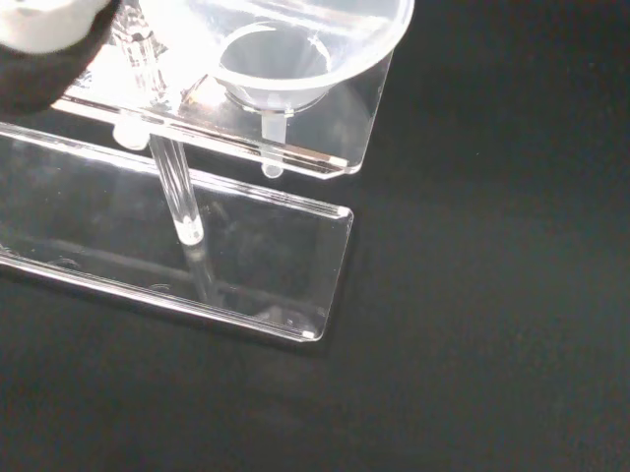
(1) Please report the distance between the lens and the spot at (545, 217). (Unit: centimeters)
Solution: The depth is 42 cm.
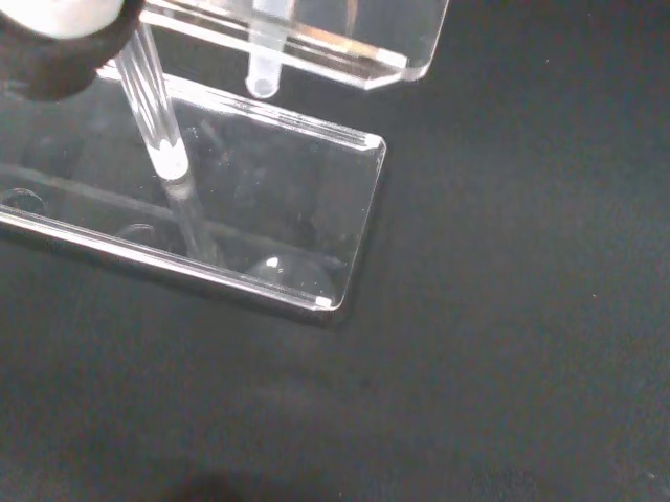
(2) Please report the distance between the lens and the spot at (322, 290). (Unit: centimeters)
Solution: The depth is 30 cm.
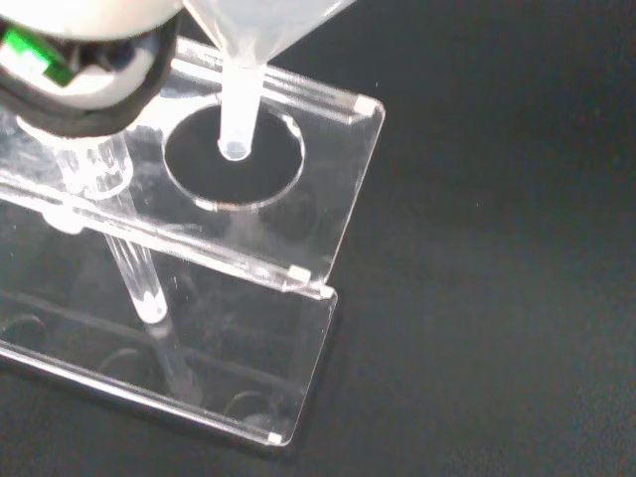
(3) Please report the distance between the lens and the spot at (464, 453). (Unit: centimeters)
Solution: The depth is 34 cm.
